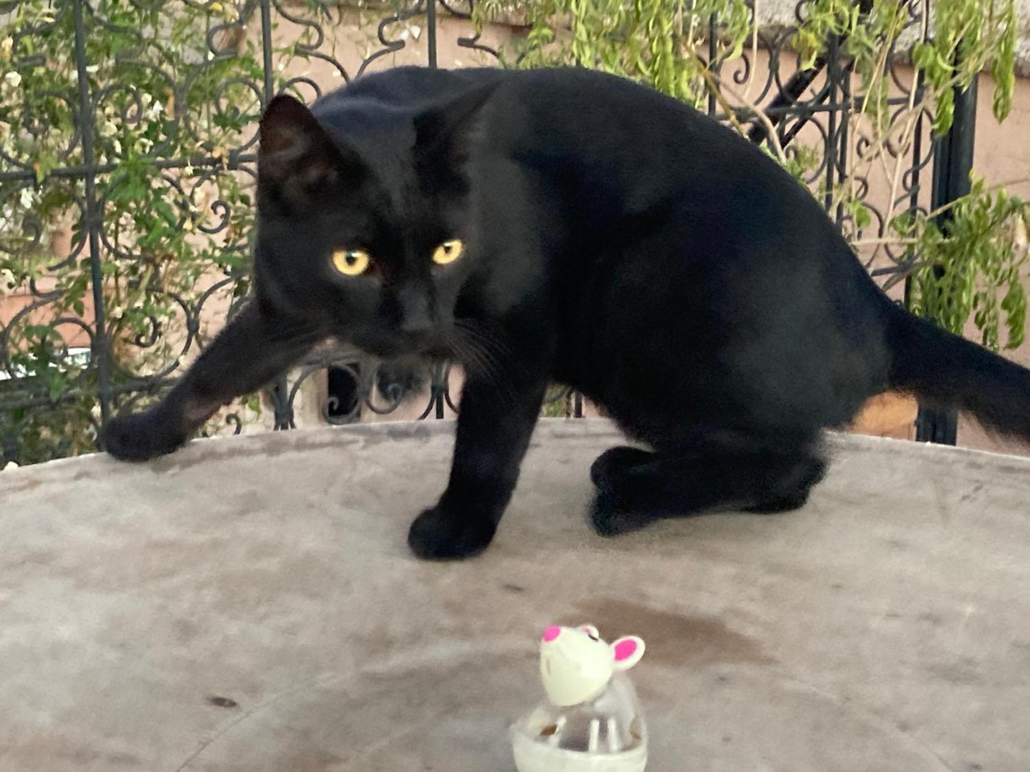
Question: Can you tell how far the spot at (565, 298) is from the camera? Roughly is fine.
Answer: around 817 millimetres

Question: Can you tell how far the white toy mouse at (582, 662) is from the camera? Roughly is fine.
Answer: around 579 millimetres

Question: Looking at this photo, what's the depth of the spot at (624, 129)? Roughly is fine.
Answer: around 827 millimetres

Question: depth of the spot at (565, 555)
Roughly is fine.
Answer: around 787 millimetres

Question: What is the depth value of the spot at (797, 335)? Roughly is fine.
Answer: around 789 millimetres

Question: Say how far the spot at (797, 335) is from the white toy mouse at (582, 662). Roughly is fine.
Answer: around 262 millimetres

